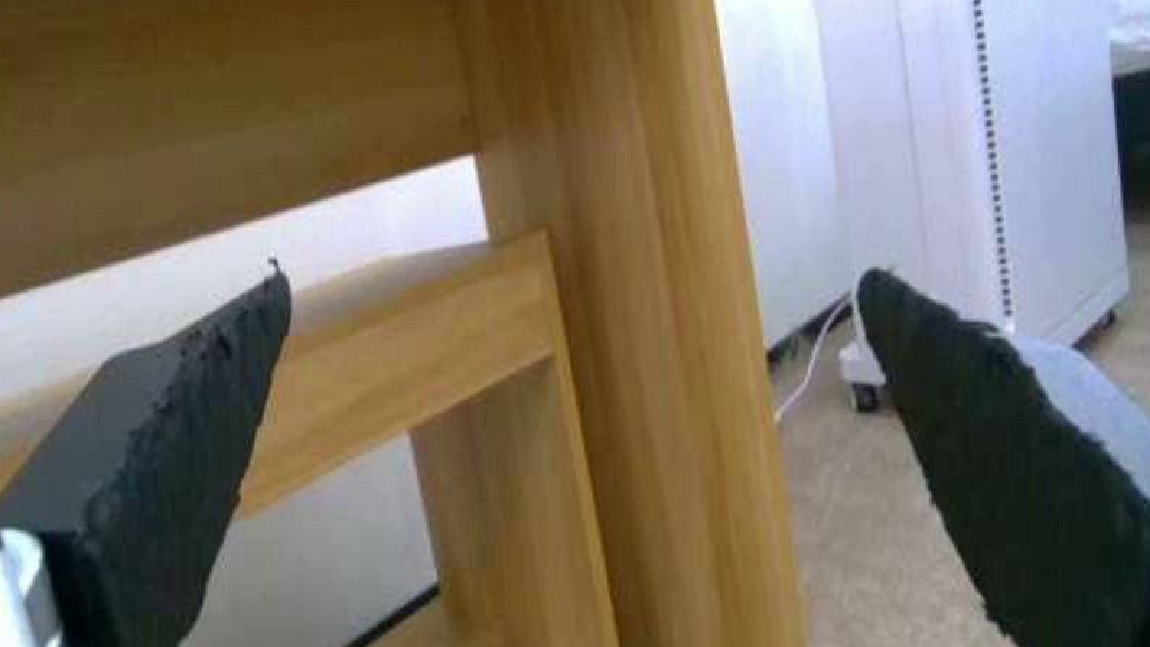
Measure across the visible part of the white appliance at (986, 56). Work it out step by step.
Physical size ~ 50.4 cm
Edges: (825, 74), (1106, 44)
Size in pixels = sqrt((1106 - 825)**2 + (74 - 44)**2) = 283 px
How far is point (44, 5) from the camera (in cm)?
58.7
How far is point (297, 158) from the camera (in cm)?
72.3
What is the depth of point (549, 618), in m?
0.786
